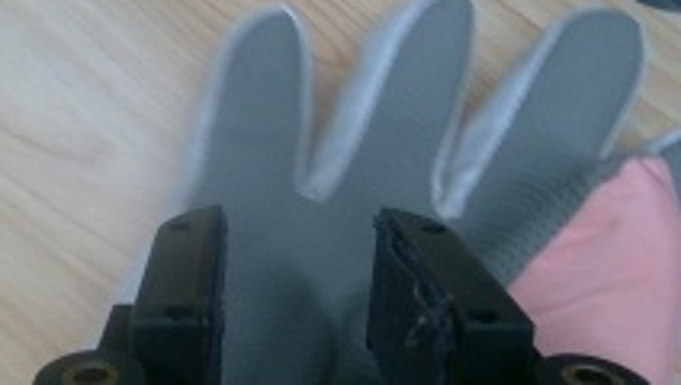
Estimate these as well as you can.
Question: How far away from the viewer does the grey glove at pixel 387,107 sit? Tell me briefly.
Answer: Roughly 15.3cm from the viewpoint.

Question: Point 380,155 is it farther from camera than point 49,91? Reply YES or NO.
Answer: NO.

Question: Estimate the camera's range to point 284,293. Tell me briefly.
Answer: 10.4cm from the camera.

